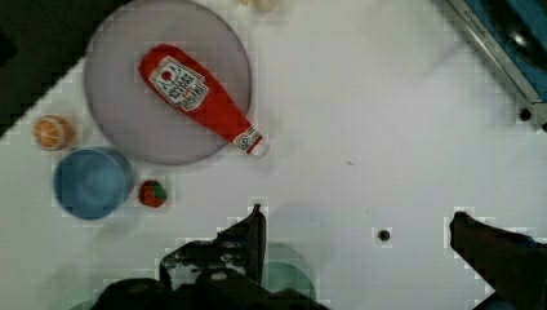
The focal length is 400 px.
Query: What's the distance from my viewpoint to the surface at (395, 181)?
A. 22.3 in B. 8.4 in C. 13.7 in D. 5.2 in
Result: A. 22.3 in
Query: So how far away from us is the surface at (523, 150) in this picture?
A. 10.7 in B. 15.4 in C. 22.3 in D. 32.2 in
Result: C. 22.3 in
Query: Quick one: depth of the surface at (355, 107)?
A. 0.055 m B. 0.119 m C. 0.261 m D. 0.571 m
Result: D. 0.571 m
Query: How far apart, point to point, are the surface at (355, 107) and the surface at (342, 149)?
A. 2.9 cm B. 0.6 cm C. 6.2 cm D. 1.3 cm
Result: C. 6.2 cm
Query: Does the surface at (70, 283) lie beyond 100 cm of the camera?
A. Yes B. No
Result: B. No
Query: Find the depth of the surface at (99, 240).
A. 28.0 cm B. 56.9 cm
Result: B. 56.9 cm
